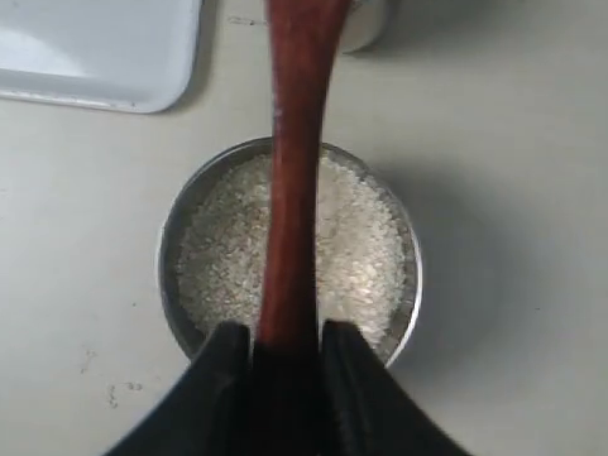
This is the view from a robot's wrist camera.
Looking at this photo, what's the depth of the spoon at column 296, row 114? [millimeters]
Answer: 98
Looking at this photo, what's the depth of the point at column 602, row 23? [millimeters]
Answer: 356
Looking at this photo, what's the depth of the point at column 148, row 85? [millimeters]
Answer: 394
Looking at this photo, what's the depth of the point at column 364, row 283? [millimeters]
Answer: 335
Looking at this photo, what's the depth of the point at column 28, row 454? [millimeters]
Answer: 408
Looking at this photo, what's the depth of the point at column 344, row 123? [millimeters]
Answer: 377
